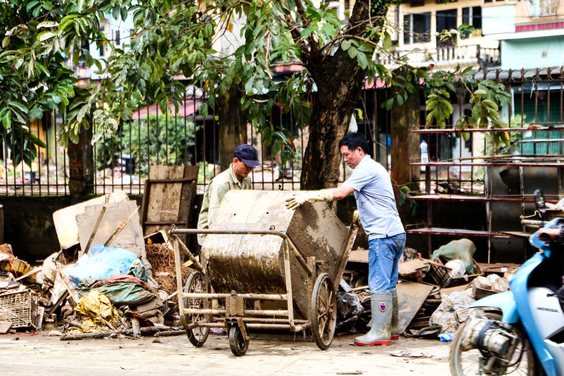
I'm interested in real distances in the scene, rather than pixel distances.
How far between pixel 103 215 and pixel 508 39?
1270 inches

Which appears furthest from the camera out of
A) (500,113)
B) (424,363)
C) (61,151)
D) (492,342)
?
(500,113)

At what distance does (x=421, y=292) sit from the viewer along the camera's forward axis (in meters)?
13.2

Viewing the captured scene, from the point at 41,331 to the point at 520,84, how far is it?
6984mm

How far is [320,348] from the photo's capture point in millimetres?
10829

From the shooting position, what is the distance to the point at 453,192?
16.5 metres

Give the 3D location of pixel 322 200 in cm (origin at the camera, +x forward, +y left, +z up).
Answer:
(1069, -35, -11)

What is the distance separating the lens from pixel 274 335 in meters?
12.0

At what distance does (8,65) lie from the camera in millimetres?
14905

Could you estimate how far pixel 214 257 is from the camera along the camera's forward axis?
10782 millimetres

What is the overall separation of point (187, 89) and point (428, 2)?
35.7m

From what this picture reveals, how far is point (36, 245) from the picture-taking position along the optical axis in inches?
733

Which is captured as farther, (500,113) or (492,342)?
(500,113)

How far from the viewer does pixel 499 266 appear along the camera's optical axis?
15040 mm

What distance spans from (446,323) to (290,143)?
4.17 meters

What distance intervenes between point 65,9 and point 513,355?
7.96 metres

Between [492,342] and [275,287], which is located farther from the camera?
[275,287]

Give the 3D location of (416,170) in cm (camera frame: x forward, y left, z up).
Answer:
(1668, -181, 24)

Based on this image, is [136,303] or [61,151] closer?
[136,303]

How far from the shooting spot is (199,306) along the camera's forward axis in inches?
462

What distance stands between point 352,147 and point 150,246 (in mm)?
5610

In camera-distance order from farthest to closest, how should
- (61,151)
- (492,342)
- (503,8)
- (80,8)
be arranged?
(503,8)
(61,151)
(80,8)
(492,342)

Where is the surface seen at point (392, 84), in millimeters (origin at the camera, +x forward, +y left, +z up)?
(15664, -1397, 1315)
